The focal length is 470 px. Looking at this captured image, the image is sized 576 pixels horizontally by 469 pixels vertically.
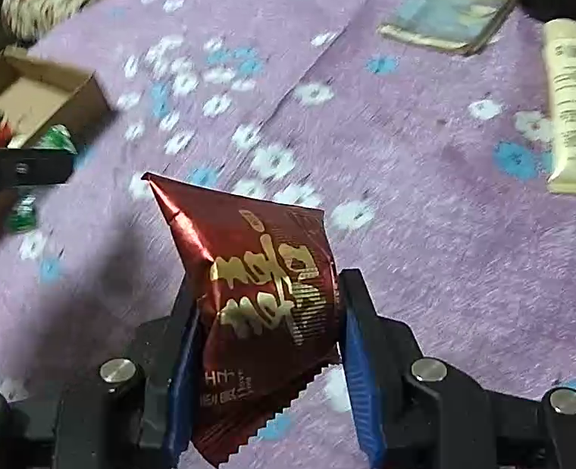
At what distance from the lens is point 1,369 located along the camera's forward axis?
236 mm

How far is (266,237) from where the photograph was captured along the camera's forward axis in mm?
103

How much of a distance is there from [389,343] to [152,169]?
0.252 meters

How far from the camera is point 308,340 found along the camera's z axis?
99 millimetres

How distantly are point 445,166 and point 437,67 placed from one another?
0.095 metres

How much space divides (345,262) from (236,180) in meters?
0.090

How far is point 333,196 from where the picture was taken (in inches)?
10.08

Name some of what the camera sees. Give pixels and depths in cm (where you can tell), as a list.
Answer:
- cardboard box (66, 90)
- dark red foil snack bag (271, 291): 9.6 cm
- bedspread (506, 291): 19.7 cm

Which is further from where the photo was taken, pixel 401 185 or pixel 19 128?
pixel 19 128

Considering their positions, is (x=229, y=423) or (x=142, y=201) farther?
(x=142, y=201)

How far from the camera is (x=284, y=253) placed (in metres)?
0.103

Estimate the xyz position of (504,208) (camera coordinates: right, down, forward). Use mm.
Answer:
(110, -10, 221)

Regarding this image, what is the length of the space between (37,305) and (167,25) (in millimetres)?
316

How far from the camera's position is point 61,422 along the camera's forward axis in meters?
0.066

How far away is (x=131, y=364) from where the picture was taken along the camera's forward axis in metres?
0.081

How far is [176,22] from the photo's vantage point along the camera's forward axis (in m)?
0.436

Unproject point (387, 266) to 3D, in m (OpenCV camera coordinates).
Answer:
(0.048, 0.016, 0.224)

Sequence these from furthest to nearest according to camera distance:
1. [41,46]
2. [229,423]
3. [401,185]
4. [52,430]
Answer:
[41,46] > [401,185] > [229,423] > [52,430]
